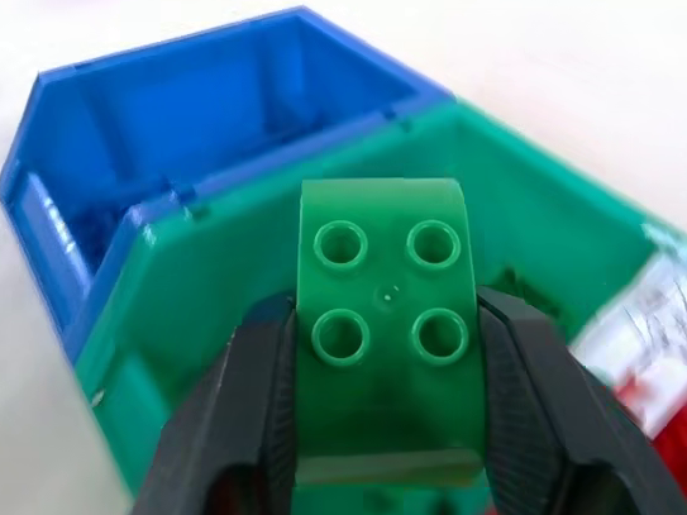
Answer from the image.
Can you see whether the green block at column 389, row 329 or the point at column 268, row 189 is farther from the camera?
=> That would be the point at column 268, row 189.
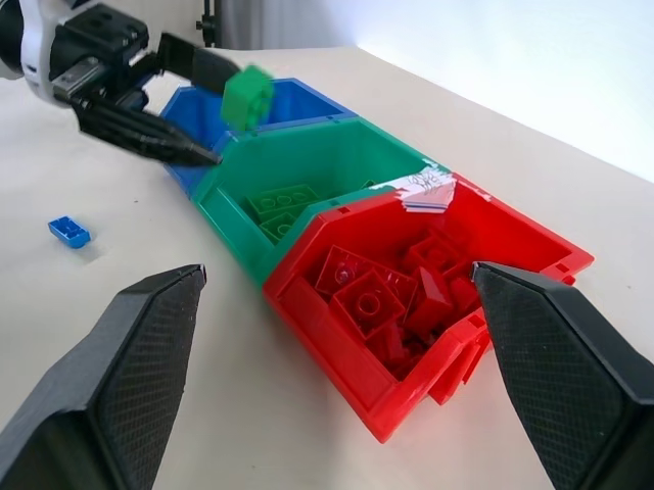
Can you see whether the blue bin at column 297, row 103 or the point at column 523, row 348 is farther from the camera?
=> That would be the blue bin at column 297, row 103.
